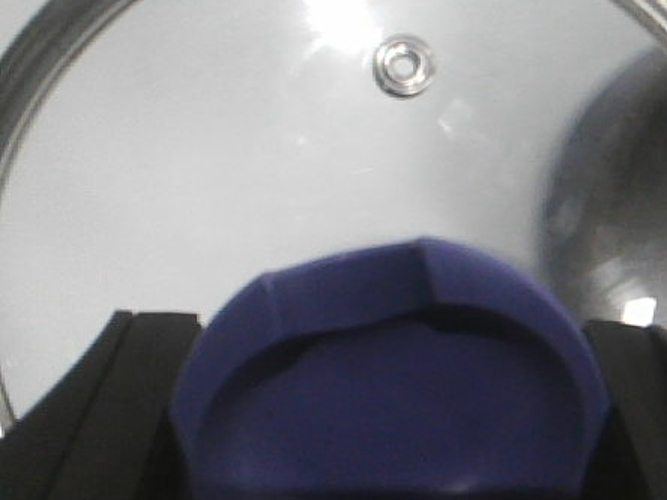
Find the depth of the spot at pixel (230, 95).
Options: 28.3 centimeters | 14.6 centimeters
28.3 centimeters
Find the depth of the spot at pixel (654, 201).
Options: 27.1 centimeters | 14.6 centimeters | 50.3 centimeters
27.1 centimeters
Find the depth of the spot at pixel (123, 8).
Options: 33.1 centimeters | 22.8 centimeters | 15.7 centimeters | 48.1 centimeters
15.7 centimeters
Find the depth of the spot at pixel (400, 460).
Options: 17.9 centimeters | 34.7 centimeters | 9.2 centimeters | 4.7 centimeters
9.2 centimeters
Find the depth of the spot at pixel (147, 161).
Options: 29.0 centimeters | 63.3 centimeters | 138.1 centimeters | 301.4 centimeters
29.0 centimeters
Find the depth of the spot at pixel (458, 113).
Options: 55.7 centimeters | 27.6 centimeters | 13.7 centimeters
27.6 centimeters
